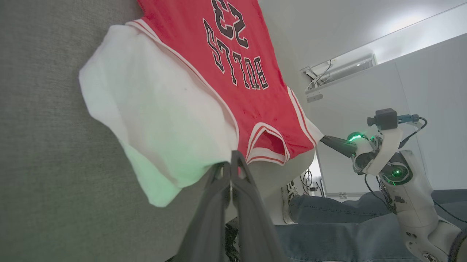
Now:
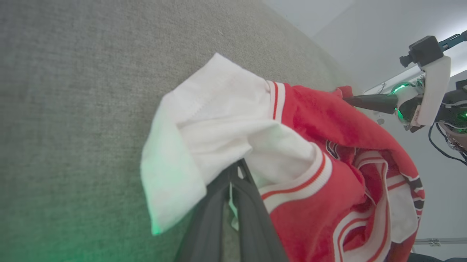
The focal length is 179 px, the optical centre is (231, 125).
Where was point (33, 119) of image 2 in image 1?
out of view
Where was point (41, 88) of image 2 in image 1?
out of view
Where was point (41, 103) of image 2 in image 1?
out of view
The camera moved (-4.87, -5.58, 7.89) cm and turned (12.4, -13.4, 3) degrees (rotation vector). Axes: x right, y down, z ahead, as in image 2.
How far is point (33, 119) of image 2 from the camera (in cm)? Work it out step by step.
In image 1: out of view, so can't triangulate
Depth by eye ≈ 6.8 cm
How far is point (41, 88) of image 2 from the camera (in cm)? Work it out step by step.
In image 1: out of view, so can't triangulate
Depth by eye ≈ 7.3 cm
